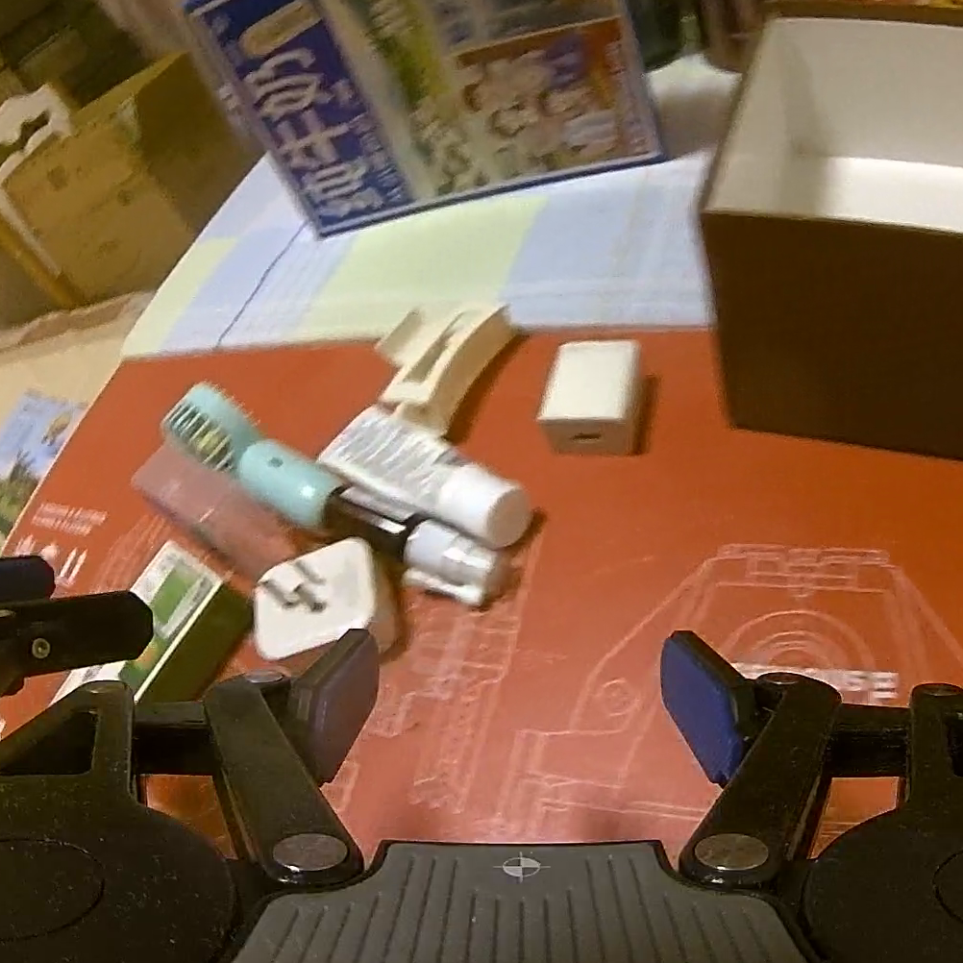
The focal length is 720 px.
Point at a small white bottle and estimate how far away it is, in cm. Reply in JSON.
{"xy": [380, 452], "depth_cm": 37.3}
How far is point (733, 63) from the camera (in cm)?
51.9
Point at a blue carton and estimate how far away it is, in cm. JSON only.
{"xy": [444, 48], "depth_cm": 40.6}
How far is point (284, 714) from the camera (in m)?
0.10
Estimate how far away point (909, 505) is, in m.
0.27
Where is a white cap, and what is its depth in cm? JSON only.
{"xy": [481, 504], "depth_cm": 30.5}
